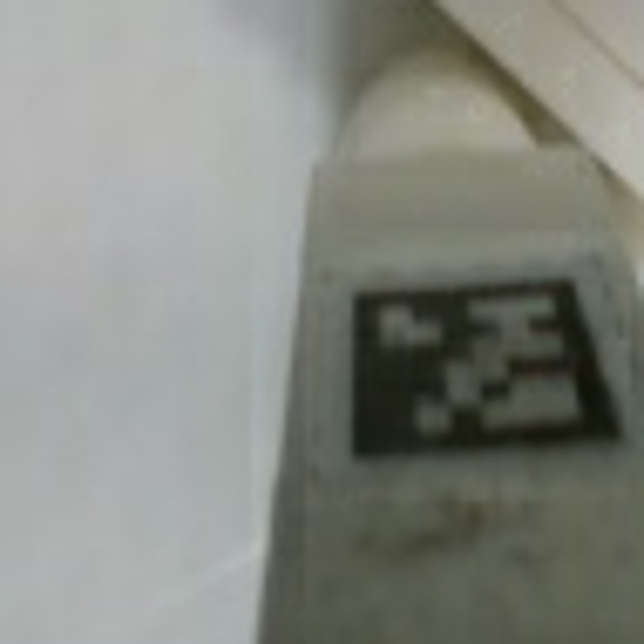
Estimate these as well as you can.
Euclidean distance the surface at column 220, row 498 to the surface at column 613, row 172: 6cm
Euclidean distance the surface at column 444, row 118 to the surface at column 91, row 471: 6cm
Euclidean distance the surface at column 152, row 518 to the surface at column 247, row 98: 4cm
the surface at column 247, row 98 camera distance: 15cm
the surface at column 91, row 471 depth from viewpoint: 16cm
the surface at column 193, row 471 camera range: 16cm
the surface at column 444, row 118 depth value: 13cm
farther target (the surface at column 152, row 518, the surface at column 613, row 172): The surface at column 152, row 518
